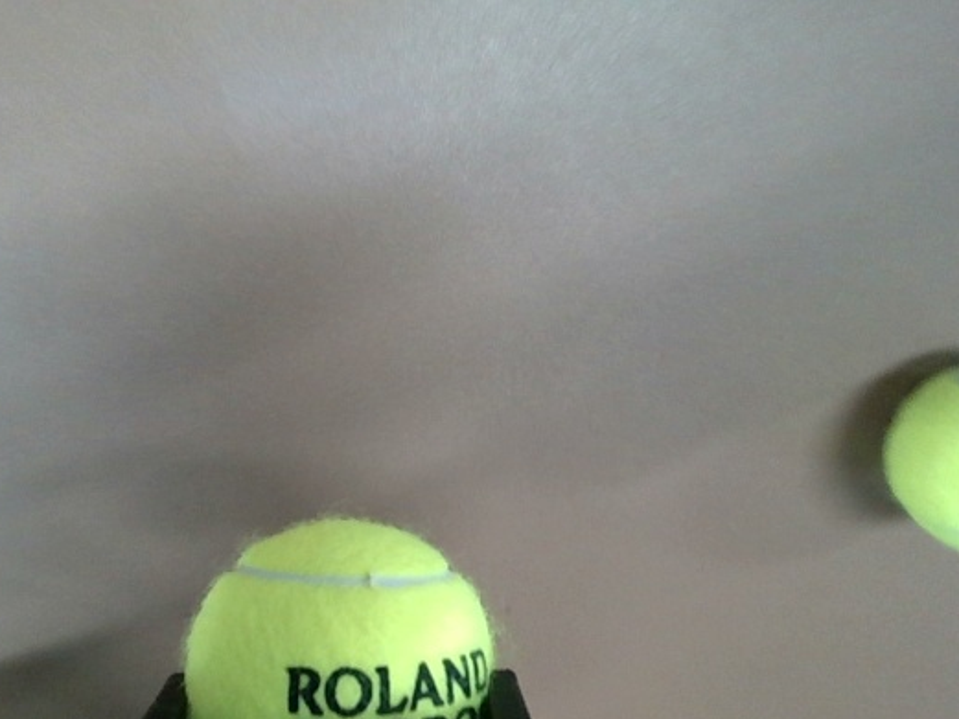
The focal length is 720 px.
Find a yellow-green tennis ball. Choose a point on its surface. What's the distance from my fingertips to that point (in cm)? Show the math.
Where the fingertips would meet: pixel (341, 701), depth ≈ 16.4 cm
Yellow-green tennis ball: pixel (930, 434), depth ≈ 22.9 cm
Ahead = object depth − fingertip depth = 22.9 − 16.4 = 6.5 cm
Right of the fingertips ≈ 18.7 cm
Down from the fingertips ≈ -6.2 cm
Straight-line distance = √(ahead² + right² + down²) = √(6.5² + 18.7² + (-6.2)²) = 20.7 cm
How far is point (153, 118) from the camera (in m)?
0.220
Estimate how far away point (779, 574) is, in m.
0.288
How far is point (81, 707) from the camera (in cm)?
30.7
